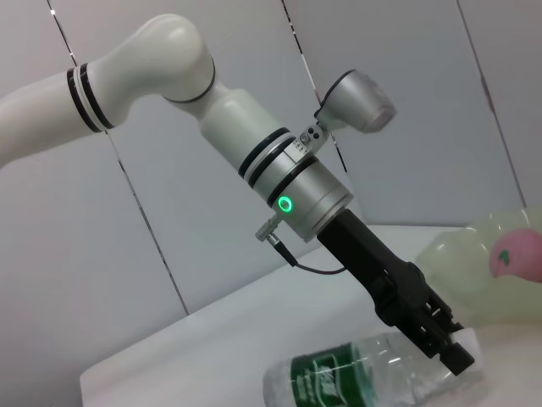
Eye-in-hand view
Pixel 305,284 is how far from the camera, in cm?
85.4 cm
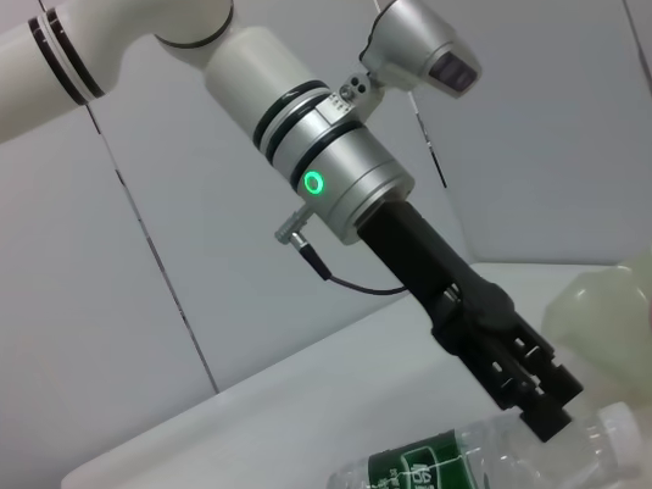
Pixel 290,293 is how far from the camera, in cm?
99.9 cm
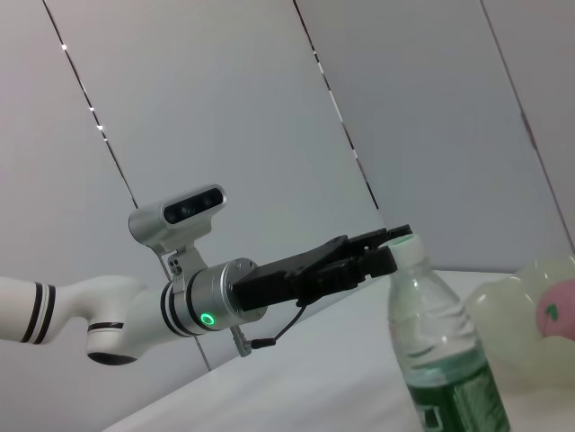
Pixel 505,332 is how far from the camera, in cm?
56.2 cm
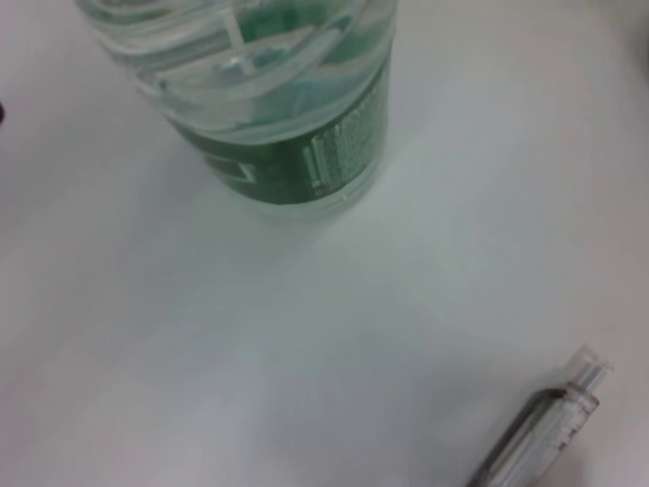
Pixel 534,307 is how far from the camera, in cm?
19.7 cm
